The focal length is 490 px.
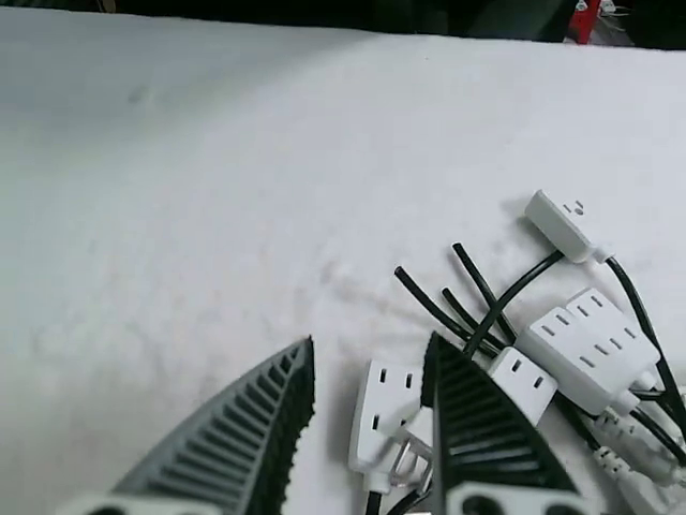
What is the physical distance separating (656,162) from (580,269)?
0.11m

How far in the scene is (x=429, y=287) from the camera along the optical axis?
0.806 ft

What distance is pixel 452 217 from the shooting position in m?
0.27

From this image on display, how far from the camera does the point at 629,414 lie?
211 mm

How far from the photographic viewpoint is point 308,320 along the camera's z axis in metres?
0.23

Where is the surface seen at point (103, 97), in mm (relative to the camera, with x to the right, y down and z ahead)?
(-143, -97, 307)

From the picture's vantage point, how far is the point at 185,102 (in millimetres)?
309

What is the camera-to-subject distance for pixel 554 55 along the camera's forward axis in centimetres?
35.1

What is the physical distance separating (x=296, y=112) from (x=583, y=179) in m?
0.18

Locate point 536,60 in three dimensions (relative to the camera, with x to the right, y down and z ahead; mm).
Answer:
(144, -135, 346)

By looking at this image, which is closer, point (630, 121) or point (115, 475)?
point (115, 475)

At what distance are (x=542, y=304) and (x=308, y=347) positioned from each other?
0.17 m

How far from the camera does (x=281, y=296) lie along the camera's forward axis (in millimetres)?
237

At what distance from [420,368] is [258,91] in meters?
0.20

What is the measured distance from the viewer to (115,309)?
227mm

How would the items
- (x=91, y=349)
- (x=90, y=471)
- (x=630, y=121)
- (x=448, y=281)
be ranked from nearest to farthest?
1. (x=90, y=471)
2. (x=91, y=349)
3. (x=448, y=281)
4. (x=630, y=121)

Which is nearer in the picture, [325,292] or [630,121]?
[325,292]
